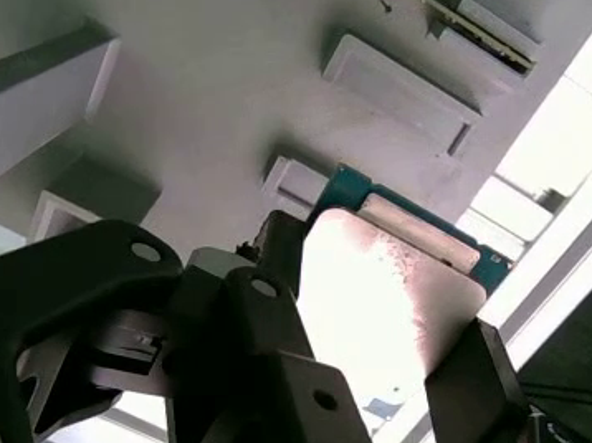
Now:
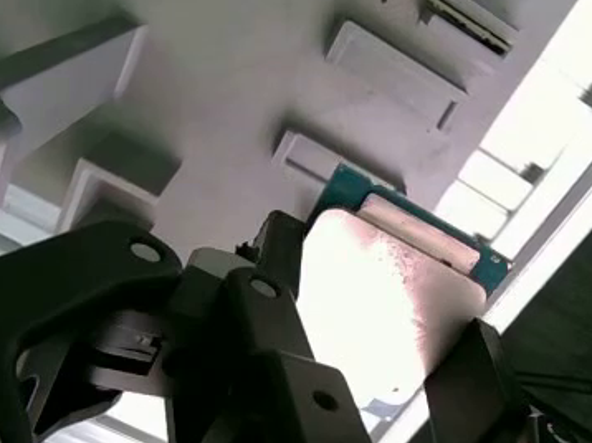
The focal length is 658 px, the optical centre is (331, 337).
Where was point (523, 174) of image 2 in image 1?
[541, 201]
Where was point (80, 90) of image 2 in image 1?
[38, 116]
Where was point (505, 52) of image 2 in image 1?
[526, 70]
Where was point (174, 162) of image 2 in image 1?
[153, 190]
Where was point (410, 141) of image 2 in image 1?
[418, 167]
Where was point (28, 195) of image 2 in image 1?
out of view
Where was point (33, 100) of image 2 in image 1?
out of view
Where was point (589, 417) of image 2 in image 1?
out of view
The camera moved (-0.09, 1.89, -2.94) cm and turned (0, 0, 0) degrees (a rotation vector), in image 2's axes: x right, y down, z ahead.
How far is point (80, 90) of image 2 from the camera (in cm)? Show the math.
Same point in image 1: (38, 116)
Lens distortion: small
Without the rotation = (38, 116) rotated by (0, 0, 0) degrees = (38, 116)
Parallax in x = 38 - 80 = -42 px
Pixels from centre = 38 - 331 = -293 px
Depth = (focal length · move right - pixels from centre · move ahead) / parallax = (658 · (-0.09) - (-293) · (-2.94)) / (-42) = (-59.22 - 861.42) / (-42) = -920.64 / (-42) = 21.9 cm
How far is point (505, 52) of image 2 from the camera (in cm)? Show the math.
Same point in image 1: (526, 70)
Lens distortion: small
Without the rotation = (526, 70) rotated by (0, 0, 0) degrees = (526, 70)
Parallax in x = 526 - 505 = 21 px
Pixels from centre = 526 - 331 = 195 px
Depth = (focal length · move right - pixels from centre · move ahead) / parallax = (658 · (-0.09) - 195 · (-2.94)) / 21 = (-59.22 - (-573.3)) / 21 = 514.08 / 21 = 24.5 cm
